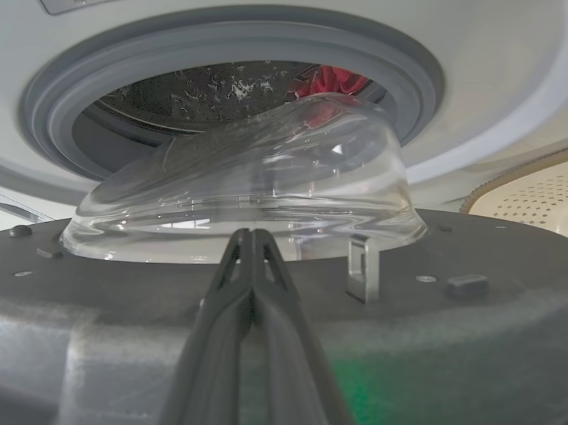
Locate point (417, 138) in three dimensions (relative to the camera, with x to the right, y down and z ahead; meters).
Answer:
(0.109, -0.061, 0.298)

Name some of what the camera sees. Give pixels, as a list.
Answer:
- bowl (246,195)
- latch (362,266)

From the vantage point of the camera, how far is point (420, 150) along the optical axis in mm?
322

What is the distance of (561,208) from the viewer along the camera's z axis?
377 millimetres

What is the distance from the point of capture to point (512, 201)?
388mm

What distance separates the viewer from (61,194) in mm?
298

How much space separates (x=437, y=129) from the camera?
0.282 meters

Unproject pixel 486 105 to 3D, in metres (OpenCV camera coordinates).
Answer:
(0.134, -0.071, 0.244)

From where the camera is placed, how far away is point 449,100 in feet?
0.788

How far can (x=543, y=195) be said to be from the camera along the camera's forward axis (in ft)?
1.185

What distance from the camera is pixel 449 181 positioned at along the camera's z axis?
1.258 feet

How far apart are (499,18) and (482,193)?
262 millimetres

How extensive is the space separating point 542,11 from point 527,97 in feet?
0.266
